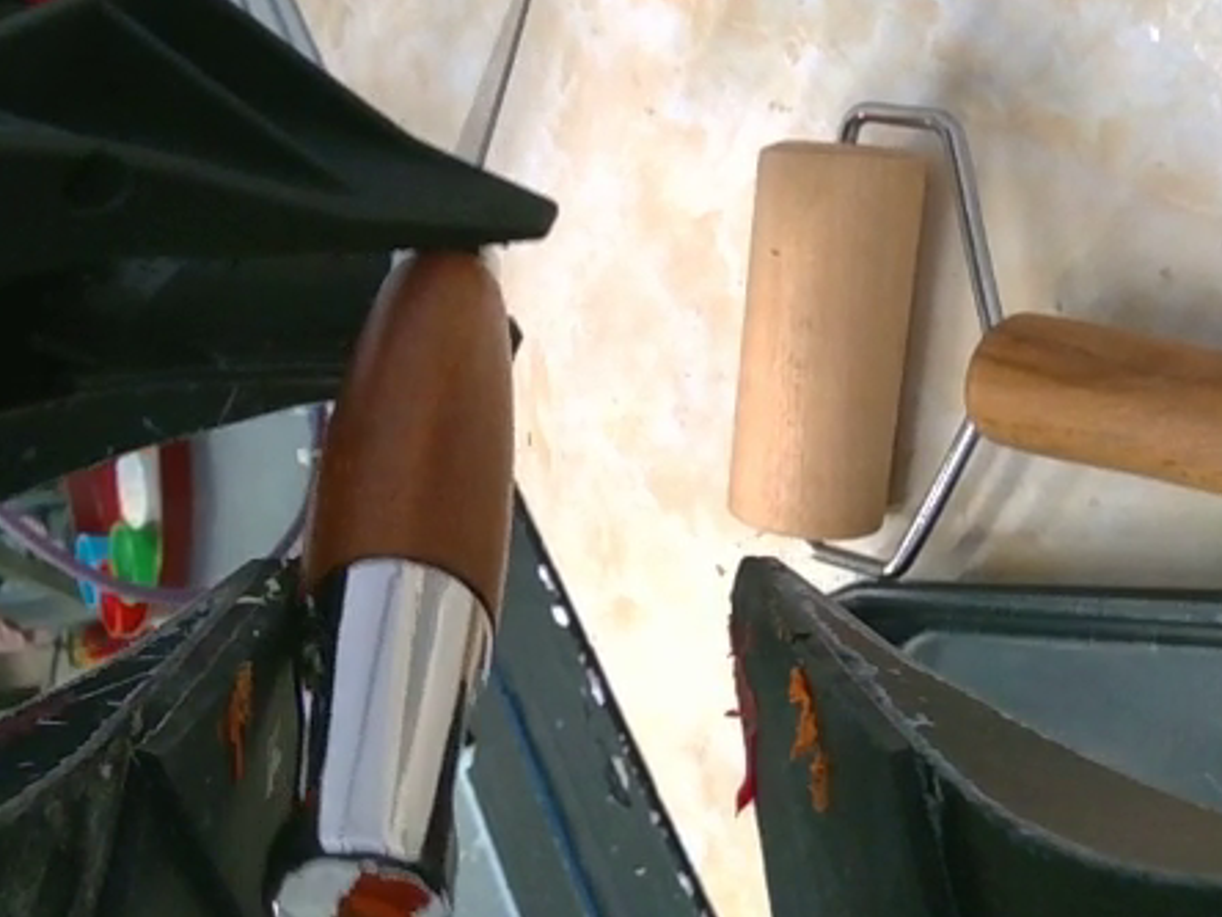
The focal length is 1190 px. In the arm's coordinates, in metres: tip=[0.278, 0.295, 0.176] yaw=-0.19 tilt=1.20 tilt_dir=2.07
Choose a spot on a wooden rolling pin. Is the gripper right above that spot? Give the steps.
Wooden rolling pin: pixel (827, 337)
Where the gripper would land: (1219, 489)
Offset right in the image ≈ -0.078 m
Offset up in the image ≈ 0.030 m
Image right, in the arm's axes = (cos(yaw), sin(yaw)) = (cos(-0.19), sin(-0.19)) = (0.982, -0.189)
Image up, in the arm's axes = (-sin(yaw), cos(yaw)) = (0.189, 0.982)
Move = offset right × image right + offset up × image up = -0.078 × (0.982, -0.189) + 0.030 × (0.189, 0.982) = (-0.071, 0.044) m
Target = tip + move = (0.278, 0.295) + (-0.071, 0.044) = (0.207, 0.339) m
Distance to move = √((-0.071)² + 0.044²) = 0.084 m
Lined up (within 0.02 m)? 0.084 ≥ 0.02, so no
